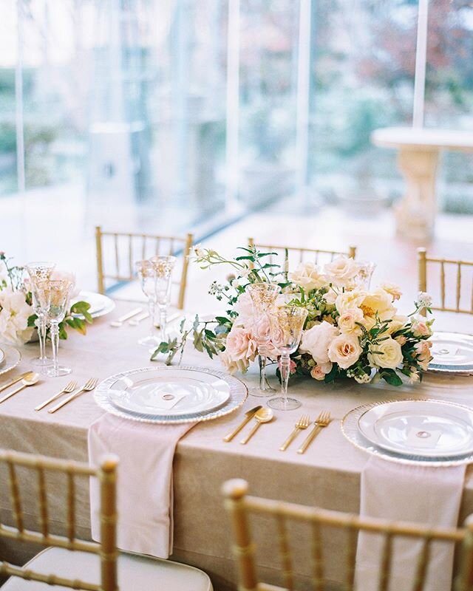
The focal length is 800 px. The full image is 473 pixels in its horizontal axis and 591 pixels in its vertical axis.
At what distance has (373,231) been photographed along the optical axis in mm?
6988

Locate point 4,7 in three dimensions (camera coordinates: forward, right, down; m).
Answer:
(3.66, -1.06, -1.32)

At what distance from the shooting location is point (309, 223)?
24.1 ft

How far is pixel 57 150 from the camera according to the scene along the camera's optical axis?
169 inches

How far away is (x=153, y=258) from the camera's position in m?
2.13

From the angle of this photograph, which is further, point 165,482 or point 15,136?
point 15,136

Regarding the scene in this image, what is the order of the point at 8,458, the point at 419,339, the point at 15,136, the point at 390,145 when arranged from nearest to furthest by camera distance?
the point at 8,458 → the point at 419,339 → the point at 15,136 → the point at 390,145

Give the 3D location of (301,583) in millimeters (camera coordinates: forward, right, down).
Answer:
(1557, 127, 562)

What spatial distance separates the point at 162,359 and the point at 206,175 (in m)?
4.90

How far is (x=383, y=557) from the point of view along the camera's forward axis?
42.8 inches

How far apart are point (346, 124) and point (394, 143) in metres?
1.29

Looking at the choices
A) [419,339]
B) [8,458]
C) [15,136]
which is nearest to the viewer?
[8,458]

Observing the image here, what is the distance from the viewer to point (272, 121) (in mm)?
7750

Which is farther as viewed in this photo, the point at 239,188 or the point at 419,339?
the point at 239,188

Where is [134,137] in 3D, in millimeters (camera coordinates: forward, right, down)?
(5246, -672, -1040)

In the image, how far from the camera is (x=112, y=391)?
1.79 m

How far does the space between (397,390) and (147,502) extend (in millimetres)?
636

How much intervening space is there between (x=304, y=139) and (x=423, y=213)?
5.70ft

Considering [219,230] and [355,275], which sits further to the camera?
[219,230]

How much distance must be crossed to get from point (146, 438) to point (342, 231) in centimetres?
554

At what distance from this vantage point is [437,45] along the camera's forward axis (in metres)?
7.14

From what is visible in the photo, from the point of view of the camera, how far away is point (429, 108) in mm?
7328

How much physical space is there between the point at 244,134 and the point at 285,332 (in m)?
6.17
